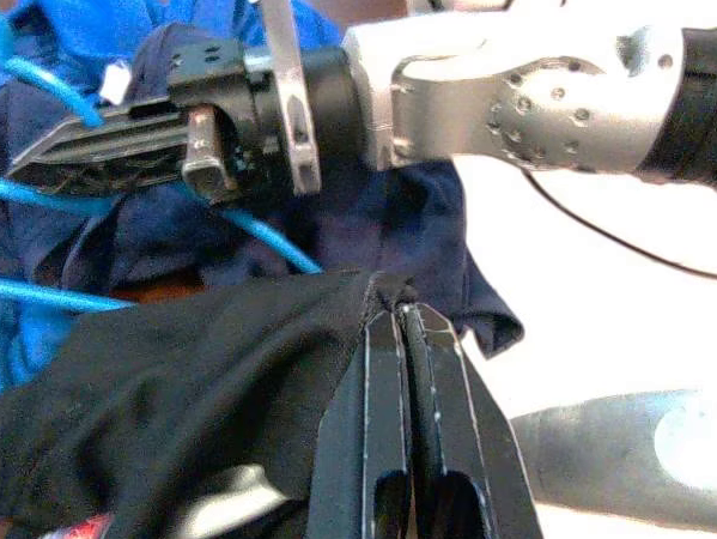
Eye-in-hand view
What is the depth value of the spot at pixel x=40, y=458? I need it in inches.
5.8 inches
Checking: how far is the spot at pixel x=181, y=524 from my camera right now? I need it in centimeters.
11.1 centimeters
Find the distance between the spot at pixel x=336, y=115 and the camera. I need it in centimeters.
19.0 centimeters
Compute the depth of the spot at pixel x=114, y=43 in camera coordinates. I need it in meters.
0.319 meters
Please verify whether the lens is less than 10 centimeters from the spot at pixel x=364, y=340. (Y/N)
Y
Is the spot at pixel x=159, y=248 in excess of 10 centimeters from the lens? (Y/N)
Y
